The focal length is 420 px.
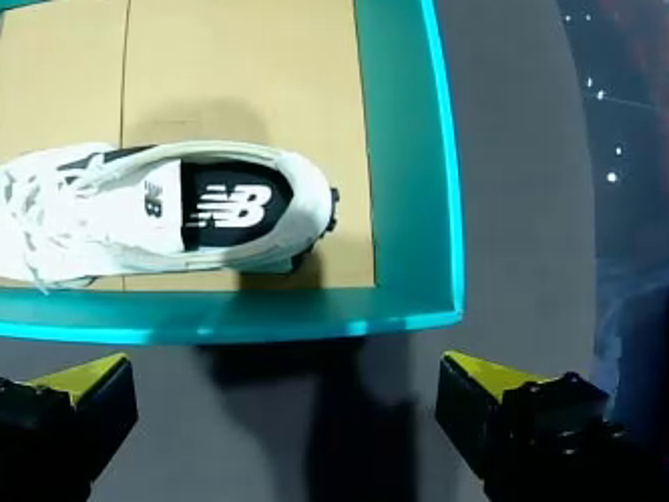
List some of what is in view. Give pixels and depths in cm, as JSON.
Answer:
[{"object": "white shoe", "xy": [139, 211], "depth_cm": 22.7}]

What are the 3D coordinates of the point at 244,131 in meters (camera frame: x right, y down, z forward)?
(-0.074, -0.098, 0.336)

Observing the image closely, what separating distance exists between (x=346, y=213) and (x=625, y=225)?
373 millimetres

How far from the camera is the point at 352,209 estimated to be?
1.171ft

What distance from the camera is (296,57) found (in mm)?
343

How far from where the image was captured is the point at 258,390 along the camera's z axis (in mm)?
347

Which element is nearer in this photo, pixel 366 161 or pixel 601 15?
pixel 366 161

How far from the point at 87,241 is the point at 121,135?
132 mm

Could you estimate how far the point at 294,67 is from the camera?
1.125 feet

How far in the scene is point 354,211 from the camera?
35.7 centimetres

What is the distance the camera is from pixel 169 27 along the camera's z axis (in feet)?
1.039

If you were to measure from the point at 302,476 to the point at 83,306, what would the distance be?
24.8 cm

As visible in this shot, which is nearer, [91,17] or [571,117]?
[91,17]

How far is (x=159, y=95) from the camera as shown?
319 millimetres

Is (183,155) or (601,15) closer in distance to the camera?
(183,155)

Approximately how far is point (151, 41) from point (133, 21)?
29 millimetres

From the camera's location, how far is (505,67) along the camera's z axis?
1.321 feet

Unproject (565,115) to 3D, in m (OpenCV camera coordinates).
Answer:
(0.271, -0.147, 0.423)
